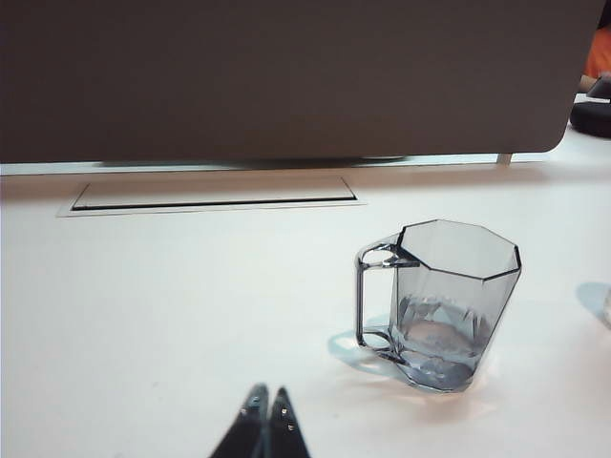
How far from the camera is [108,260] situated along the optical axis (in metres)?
0.449

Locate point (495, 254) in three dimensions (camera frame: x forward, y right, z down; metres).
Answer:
(0.305, 0.128, 0.017)

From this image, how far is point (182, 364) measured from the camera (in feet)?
1.065

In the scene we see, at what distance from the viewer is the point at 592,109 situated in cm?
100.1

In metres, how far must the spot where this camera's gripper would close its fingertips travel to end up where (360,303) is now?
0.210

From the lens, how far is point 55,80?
59.1 cm

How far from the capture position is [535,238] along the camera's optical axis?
0.533 m

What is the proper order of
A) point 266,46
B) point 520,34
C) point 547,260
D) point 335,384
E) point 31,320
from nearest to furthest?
point 335,384
point 31,320
point 547,260
point 266,46
point 520,34

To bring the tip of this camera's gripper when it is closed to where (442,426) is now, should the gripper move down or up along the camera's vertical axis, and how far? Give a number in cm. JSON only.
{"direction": "down", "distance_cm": 9.0}

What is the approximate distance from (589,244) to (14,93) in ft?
2.516

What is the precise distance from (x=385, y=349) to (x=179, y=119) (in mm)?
482

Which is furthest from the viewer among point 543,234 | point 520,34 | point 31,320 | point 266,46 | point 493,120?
point 493,120

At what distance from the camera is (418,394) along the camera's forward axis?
30.8 centimetres

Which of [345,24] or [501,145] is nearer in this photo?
[345,24]

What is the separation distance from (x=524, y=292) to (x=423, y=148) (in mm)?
373

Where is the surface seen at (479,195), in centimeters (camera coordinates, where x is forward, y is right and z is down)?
(64.9, 24.8, -5.2)

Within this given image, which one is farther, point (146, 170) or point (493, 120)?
point (493, 120)

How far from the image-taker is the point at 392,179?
694mm

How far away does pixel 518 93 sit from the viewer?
0.723 metres

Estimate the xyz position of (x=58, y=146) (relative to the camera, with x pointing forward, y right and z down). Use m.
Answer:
(0.633, -0.370, -0.122)

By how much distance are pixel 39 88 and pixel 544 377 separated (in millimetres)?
678

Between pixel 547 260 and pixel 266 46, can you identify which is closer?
pixel 547 260

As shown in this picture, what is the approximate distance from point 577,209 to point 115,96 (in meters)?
0.669

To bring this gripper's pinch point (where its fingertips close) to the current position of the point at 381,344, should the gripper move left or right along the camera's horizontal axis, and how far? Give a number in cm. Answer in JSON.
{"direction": "right", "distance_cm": 6.1}

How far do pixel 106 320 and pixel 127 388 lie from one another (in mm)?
85

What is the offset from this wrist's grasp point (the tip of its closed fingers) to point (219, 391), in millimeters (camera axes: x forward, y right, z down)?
(208, -56, 74)

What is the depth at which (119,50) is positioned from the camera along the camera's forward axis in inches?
23.13
